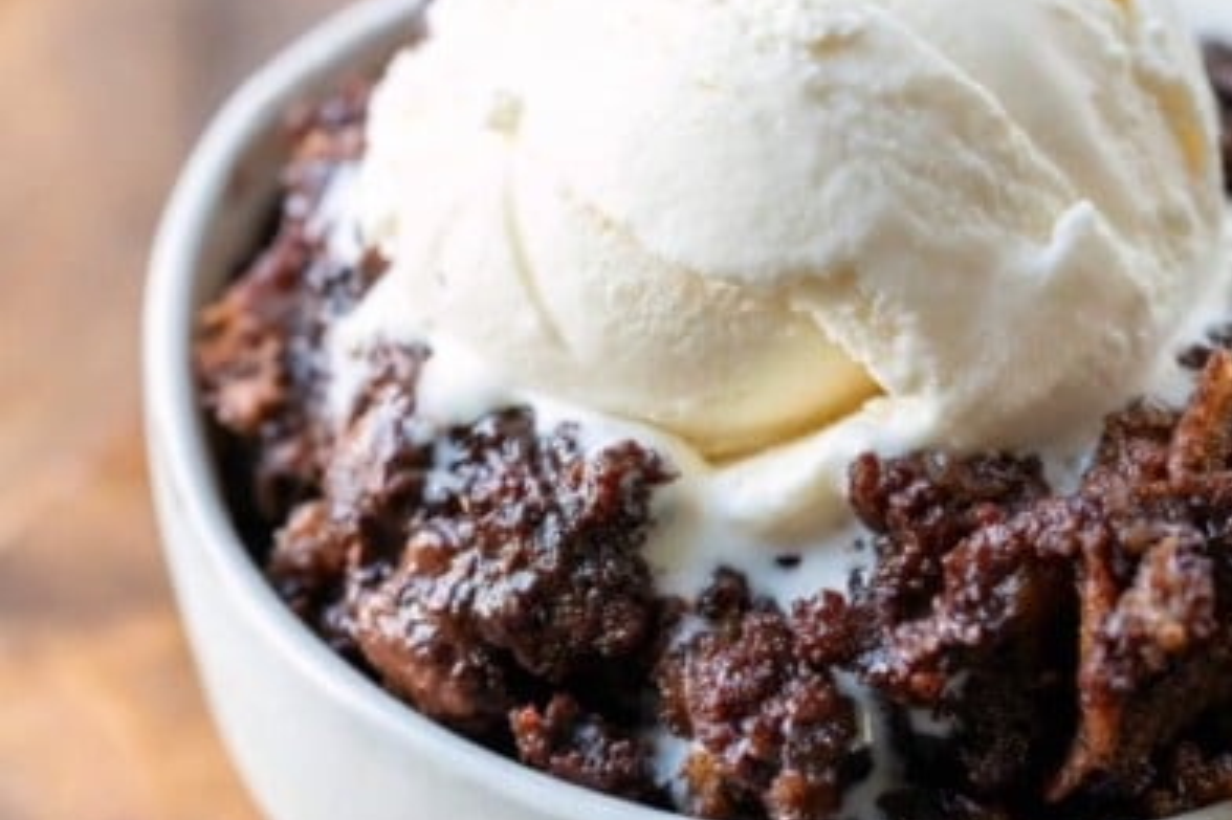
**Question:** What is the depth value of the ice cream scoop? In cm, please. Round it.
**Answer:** About 26 centimetres

